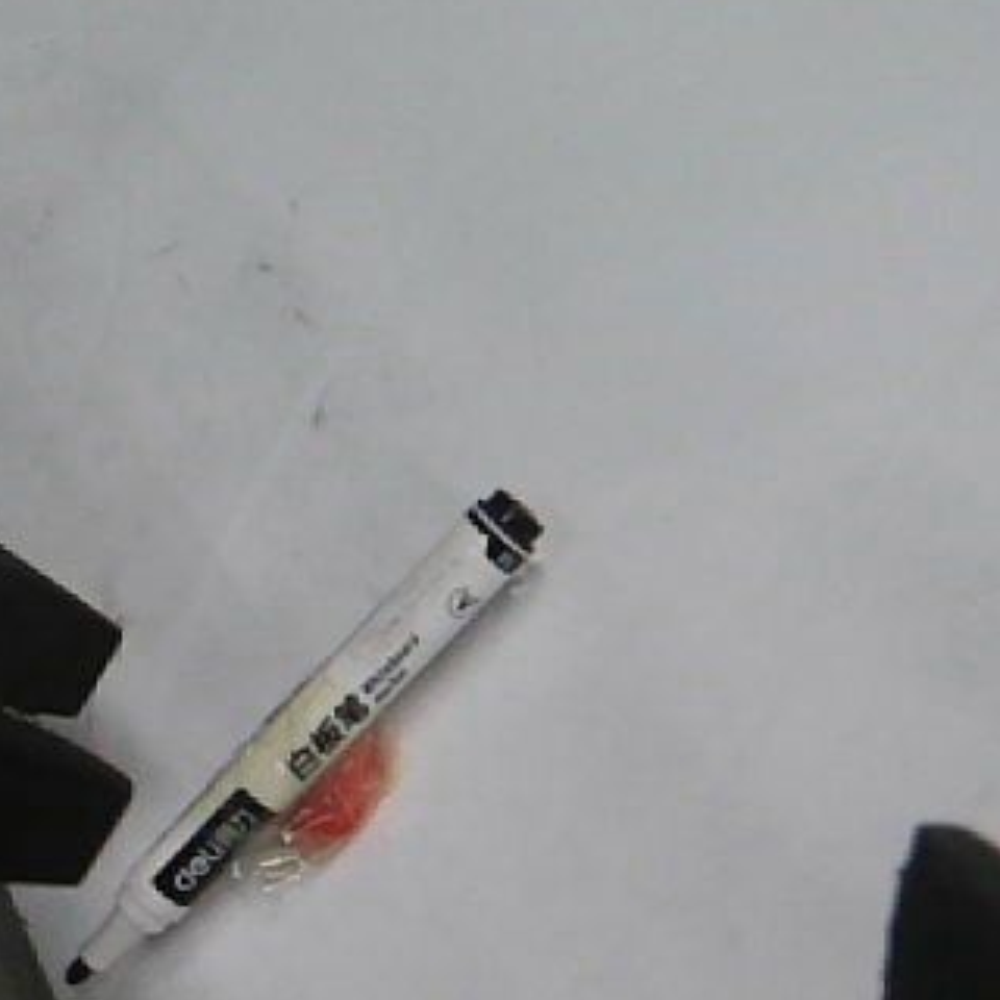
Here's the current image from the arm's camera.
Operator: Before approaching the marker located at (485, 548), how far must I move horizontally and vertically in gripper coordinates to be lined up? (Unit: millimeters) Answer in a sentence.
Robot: In the end effector's frame, pointing the fingers straight at the marker located at (485, 548) calls for a shift of 11 millimeters to the right and 37 millimeters down.
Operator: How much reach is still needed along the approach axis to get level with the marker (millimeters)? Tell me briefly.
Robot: Roughly 174 millimeters.
